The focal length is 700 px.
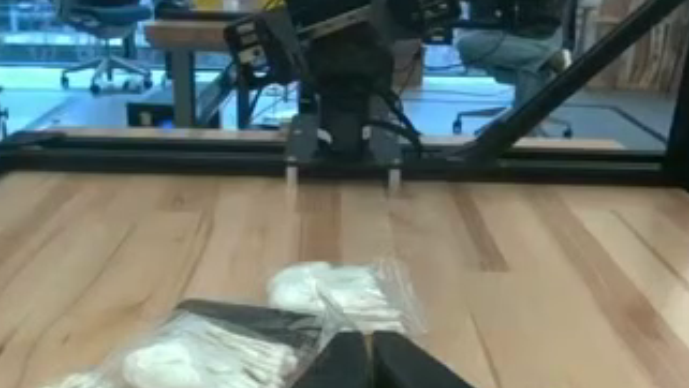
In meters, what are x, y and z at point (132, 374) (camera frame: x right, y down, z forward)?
(-0.115, 0.098, 0.367)

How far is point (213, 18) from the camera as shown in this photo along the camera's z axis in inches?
81.60

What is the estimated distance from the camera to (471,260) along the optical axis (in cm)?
57.1

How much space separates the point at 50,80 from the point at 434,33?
4.286 meters

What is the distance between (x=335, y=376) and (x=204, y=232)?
0.534 m

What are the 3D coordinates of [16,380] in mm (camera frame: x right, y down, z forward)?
(-192, 109, 391)

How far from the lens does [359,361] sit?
0.299 ft

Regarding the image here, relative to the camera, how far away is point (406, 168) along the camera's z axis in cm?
75.8

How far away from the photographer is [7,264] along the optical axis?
536 mm

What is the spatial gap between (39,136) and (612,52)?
24.81 inches

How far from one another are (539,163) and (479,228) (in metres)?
0.172

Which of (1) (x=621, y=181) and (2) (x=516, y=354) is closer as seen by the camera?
(2) (x=516, y=354)

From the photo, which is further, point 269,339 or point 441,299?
point 441,299

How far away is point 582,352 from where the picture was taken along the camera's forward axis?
1.457 feet

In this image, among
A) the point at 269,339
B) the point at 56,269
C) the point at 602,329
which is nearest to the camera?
the point at 269,339

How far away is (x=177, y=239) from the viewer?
593 mm

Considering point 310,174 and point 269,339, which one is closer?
point 269,339

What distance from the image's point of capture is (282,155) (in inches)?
30.31

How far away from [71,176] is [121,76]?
3897 millimetres

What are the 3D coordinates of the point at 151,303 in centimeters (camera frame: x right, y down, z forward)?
(-13.7, 7.8, 48.4)

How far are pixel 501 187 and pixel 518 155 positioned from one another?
2.18 inches

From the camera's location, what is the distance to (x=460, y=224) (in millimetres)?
648

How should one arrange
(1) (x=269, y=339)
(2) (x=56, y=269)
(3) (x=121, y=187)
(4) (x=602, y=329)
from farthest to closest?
(3) (x=121, y=187) > (2) (x=56, y=269) > (4) (x=602, y=329) > (1) (x=269, y=339)
